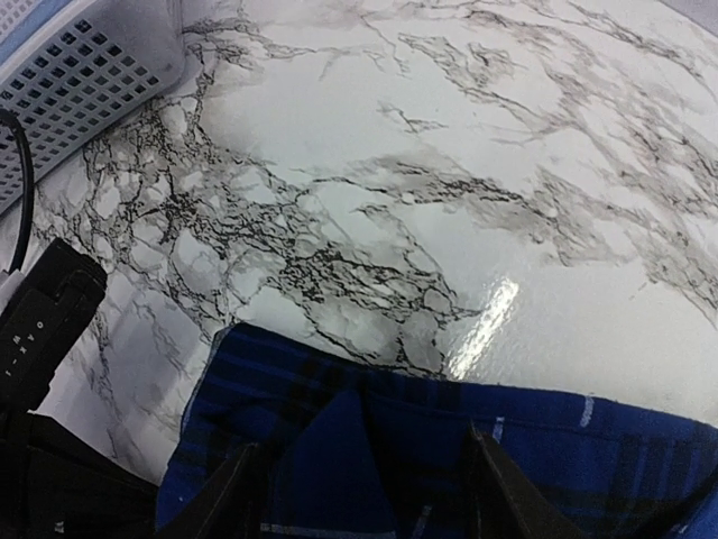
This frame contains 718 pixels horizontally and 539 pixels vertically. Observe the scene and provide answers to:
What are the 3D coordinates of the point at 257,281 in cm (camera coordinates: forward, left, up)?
(17.5, 4.3, -0.7)

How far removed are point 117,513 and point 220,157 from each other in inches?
7.19

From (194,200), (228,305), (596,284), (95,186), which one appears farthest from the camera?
(95,186)

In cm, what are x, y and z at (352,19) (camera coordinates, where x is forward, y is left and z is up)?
(21.1, -0.2, 15.6)

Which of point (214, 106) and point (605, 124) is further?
point (214, 106)

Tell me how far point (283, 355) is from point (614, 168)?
176mm

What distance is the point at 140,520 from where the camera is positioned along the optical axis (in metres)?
0.13

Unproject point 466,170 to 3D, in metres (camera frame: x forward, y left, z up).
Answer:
(0.169, -0.054, 0.044)

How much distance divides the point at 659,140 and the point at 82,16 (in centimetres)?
29.4

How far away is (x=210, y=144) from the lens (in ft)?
0.67

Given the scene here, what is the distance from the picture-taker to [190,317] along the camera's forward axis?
0.18 m

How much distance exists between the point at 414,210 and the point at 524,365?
0.08 meters

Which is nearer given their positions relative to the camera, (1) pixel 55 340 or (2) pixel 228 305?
(1) pixel 55 340

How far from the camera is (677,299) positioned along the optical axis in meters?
0.13

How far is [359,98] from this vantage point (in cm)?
19.2

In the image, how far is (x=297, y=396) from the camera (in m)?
0.14

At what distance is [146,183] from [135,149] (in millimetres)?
34

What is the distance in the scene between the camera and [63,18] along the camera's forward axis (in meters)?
0.12

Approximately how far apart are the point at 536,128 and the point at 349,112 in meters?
0.10

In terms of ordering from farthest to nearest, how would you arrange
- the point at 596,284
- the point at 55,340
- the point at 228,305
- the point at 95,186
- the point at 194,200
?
the point at 95,186, the point at 194,200, the point at 228,305, the point at 596,284, the point at 55,340

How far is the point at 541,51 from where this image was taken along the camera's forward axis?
0.588 ft

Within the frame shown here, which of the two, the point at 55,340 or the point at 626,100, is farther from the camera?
the point at 626,100

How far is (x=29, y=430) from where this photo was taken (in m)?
0.10
